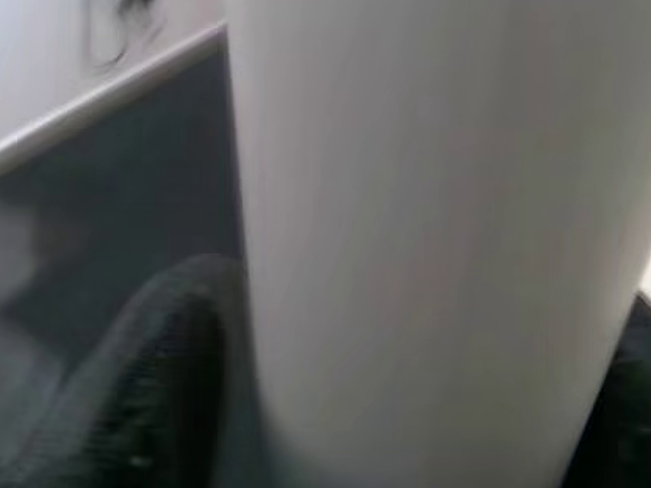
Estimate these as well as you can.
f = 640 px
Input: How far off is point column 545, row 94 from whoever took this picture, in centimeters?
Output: 4.8 cm
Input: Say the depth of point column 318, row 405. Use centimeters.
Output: 6.2 cm
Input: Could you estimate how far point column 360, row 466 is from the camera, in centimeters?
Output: 6.3 cm
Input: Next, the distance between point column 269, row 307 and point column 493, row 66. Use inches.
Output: 1.2 in
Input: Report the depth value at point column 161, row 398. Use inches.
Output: 2.6 in
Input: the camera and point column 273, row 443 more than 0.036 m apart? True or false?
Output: true
